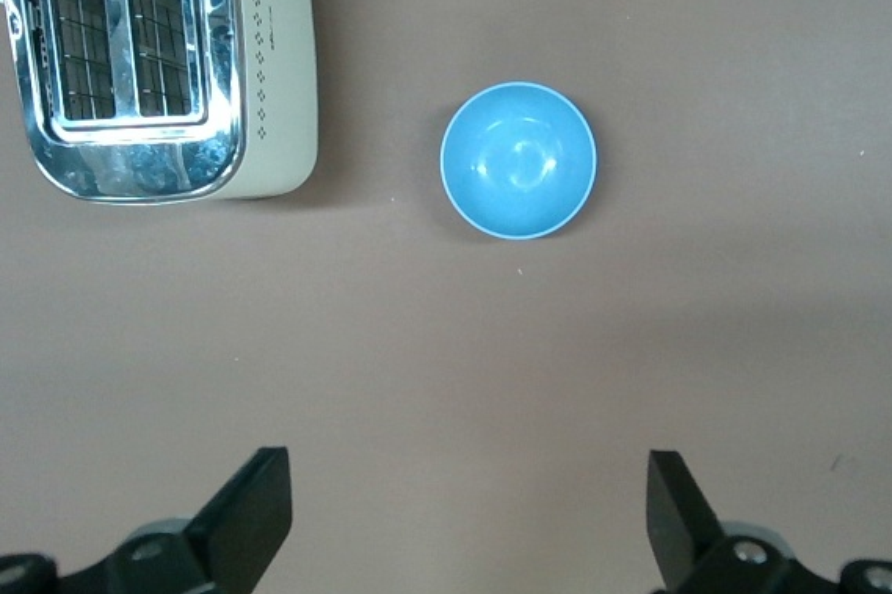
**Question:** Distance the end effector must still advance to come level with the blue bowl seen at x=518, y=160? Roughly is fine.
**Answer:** 41 cm.

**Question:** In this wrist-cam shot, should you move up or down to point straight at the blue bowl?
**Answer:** Up.

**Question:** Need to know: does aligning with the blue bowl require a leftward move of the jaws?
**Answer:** Nope.

